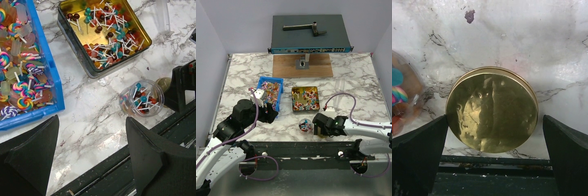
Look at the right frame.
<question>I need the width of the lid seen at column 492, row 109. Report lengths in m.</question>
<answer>about 0.080 m</answer>
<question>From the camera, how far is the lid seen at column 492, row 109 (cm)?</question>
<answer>about 13.6 cm</answer>
